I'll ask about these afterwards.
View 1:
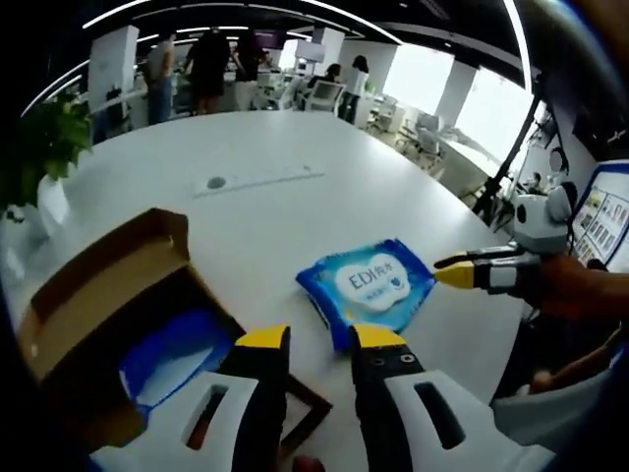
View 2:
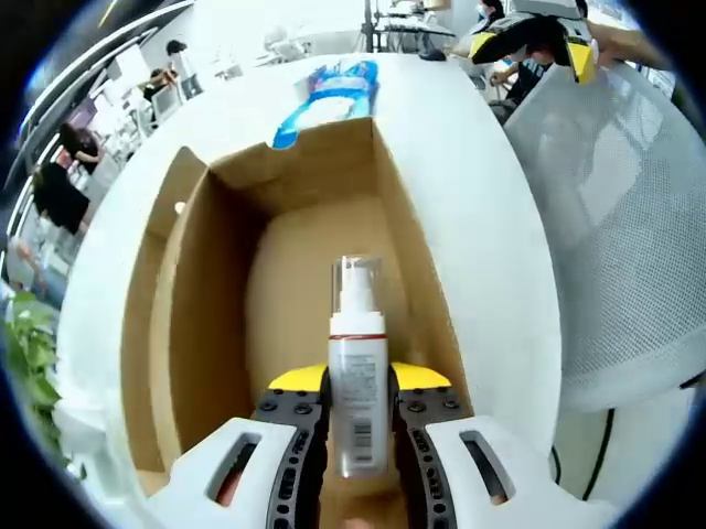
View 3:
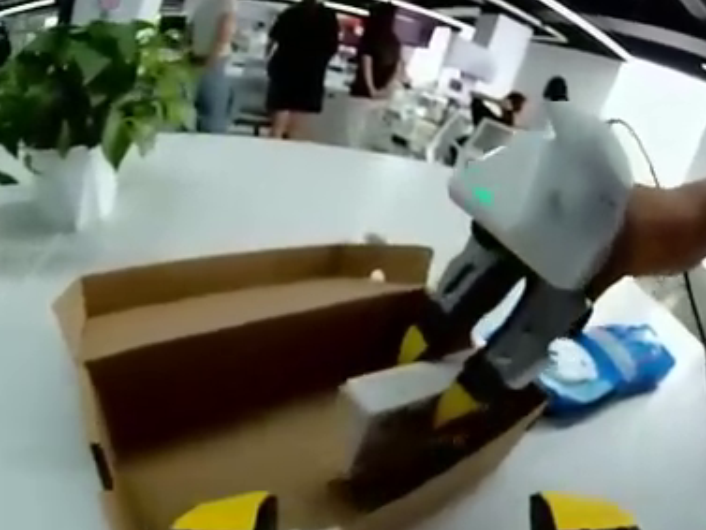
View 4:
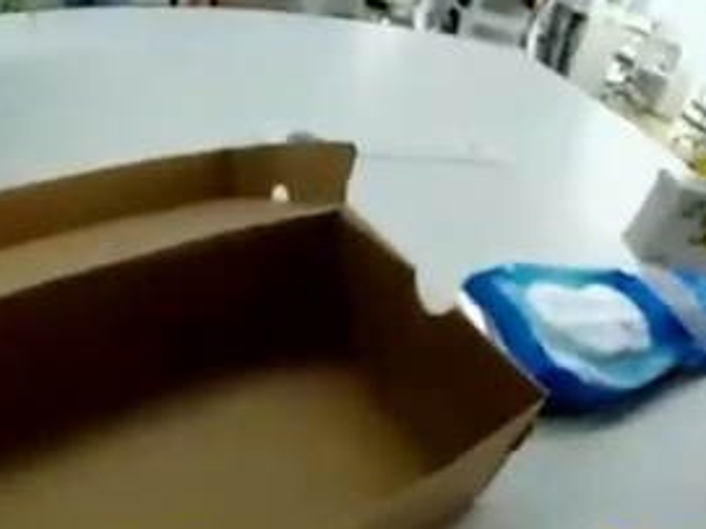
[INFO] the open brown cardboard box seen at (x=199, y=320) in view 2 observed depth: 13.4 centimeters
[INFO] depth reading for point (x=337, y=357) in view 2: 10.3 centimeters
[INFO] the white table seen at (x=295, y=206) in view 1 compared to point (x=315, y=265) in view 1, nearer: point (x=315, y=265) in view 1
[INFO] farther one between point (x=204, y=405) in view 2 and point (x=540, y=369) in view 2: point (x=540, y=369) in view 2
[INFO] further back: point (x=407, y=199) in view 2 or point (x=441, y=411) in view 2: point (x=407, y=199) in view 2
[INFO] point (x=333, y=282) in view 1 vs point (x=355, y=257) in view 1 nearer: point (x=333, y=282) in view 1
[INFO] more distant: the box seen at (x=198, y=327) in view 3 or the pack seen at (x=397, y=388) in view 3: the box
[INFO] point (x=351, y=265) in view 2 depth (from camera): 12.1 centimeters
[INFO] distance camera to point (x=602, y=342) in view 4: 34.2 centimeters
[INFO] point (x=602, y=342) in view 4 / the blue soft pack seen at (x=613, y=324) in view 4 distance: 2.9 centimeters
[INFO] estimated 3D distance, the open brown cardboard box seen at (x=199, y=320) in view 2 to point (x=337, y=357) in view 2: 10.9 centimeters
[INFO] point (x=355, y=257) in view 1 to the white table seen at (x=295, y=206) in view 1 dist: 15.7 centimeters
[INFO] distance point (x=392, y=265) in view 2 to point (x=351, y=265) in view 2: 9.0 centimeters
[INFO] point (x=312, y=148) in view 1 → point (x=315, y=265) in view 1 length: 44.5 centimeters
